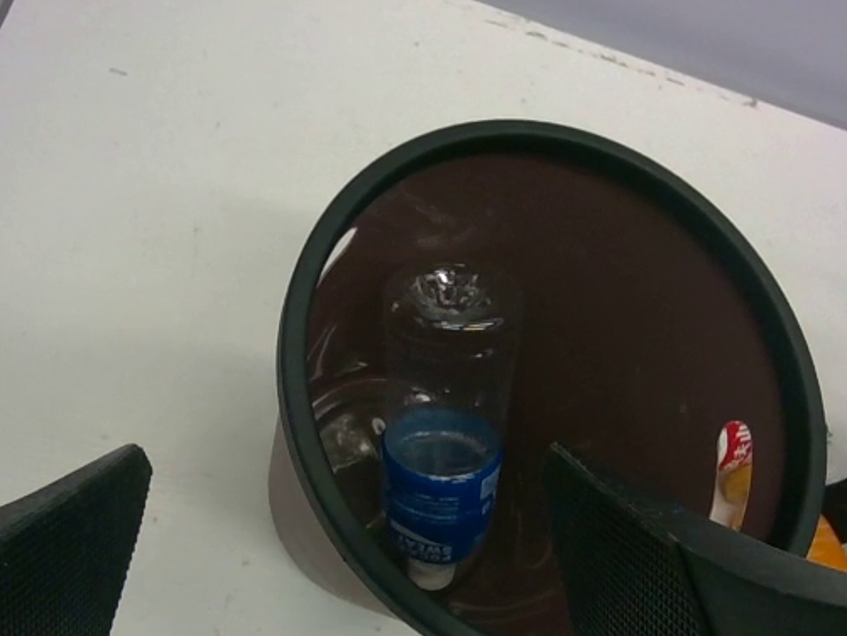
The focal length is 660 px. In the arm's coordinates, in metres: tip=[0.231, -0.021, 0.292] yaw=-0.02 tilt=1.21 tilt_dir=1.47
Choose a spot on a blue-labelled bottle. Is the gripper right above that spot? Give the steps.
Blue-labelled bottle: pixel (453, 315)
Going straight down, the gripper lands at: (309, 522)
Gap right in the picture ≈ 0.072 m
Gap up in the picture ≈ 0.105 m
Picture right, in the arm's axes = (cos(yaw), sin(yaw)) = (cos(-0.02), sin(-0.02)) = (1.000, -0.020)
Picture up, in the arm's axes = (-sin(yaw), cos(yaw)) = (0.020, 1.000)
Move = gap right * picture right + gap up * picture up = 0.072 * (1.000, -0.020) + 0.105 * (0.020, 1.000) = (0.074, 0.104) m
Goal = tip + move = (0.231, -0.021) + (0.074, 0.104) = (0.305, 0.083) m
Length of the move = sqrt(0.074^2 + 0.104^2) = 0.128 m
Lined up (within 0.02 m)? 0.128 >= 0.02, so no
